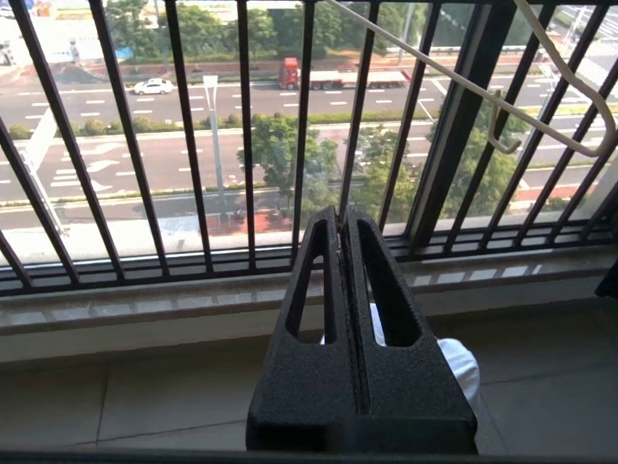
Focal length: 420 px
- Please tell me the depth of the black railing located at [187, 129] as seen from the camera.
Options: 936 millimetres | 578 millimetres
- 936 millimetres
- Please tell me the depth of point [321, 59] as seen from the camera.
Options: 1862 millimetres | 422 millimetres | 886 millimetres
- 886 millimetres
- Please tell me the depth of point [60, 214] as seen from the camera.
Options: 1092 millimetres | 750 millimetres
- 1092 millimetres
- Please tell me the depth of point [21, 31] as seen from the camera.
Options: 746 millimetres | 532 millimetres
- 746 millimetres
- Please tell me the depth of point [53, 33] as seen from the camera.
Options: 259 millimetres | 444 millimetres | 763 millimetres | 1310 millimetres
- 763 millimetres
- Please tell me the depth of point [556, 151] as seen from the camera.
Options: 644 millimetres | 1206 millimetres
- 1206 millimetres
